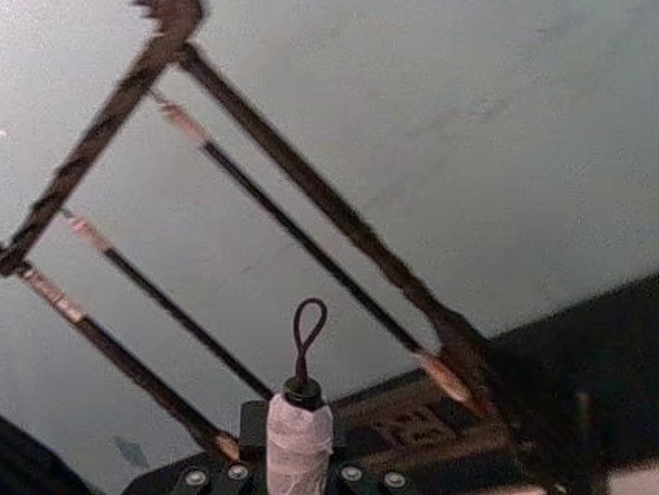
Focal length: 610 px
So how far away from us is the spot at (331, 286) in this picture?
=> Close to 56.7 centimetres.
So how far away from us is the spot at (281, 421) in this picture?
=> Close to 13.0 centimetres.
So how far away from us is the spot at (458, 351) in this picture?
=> Close to 32.7 centimetres.
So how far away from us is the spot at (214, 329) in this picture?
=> Close to 66.2 centimetres.
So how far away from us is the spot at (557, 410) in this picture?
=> Close to 36.0 centimetres.
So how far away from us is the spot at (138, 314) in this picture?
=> Close to 68.9 centimetres.
